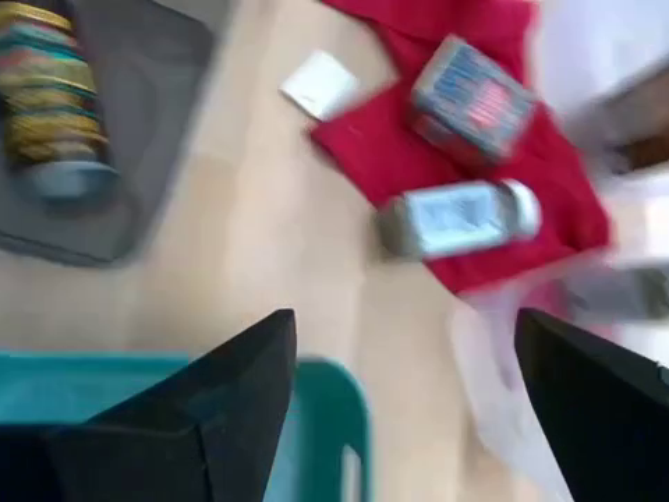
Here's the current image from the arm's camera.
If a wipe transition reveals the image starting from the right edge, is the gripper revealed before or after the small white tag at <321, 84>?
Answer: Before.
Which half of the photo could be discarded by mistake without losing the part of the teal tray at <11, 388>, right or left?
Answer: Right.
